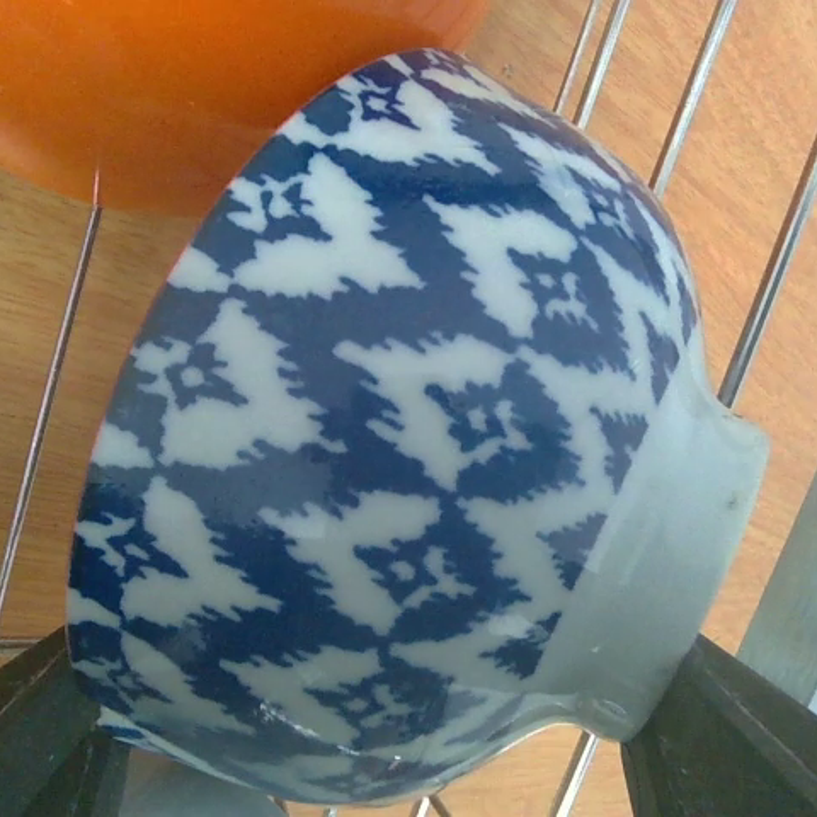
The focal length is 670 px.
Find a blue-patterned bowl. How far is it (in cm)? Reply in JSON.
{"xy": [424, 480], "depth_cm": 6.0}
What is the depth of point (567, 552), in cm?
6.5
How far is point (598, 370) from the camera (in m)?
0.065
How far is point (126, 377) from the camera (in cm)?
6.1
